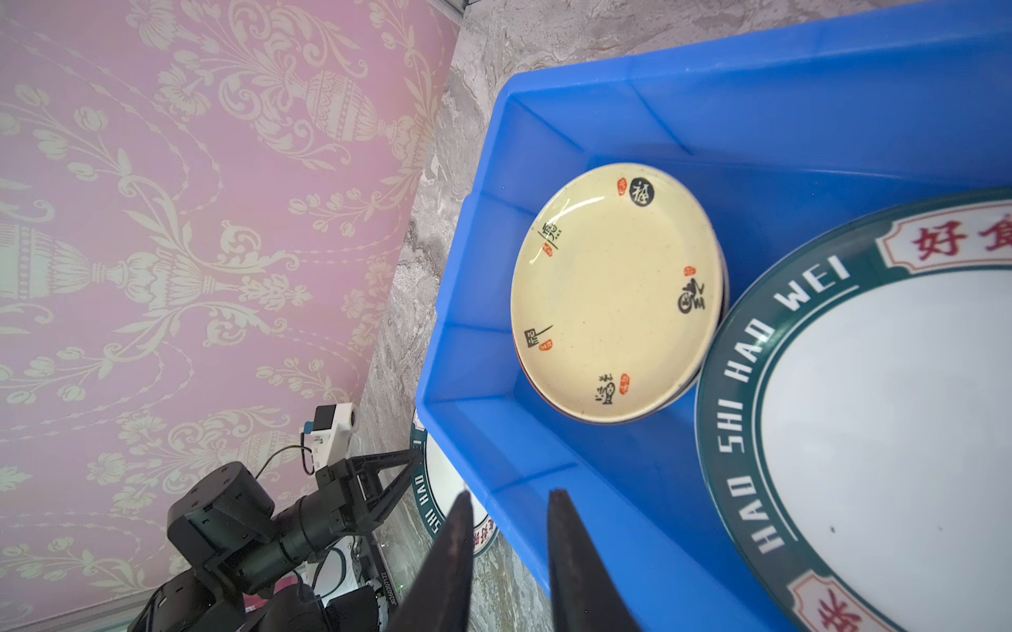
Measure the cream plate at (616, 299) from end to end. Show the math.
Real size ≈ 15.1 cm
Edge pixels: (564, 412), (668, 175)
Apparent size = √((668 − 564)² + (412 − 175)²) = 259 px
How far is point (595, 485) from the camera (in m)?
0.249
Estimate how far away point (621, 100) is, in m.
0.190
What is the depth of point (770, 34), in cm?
12.6
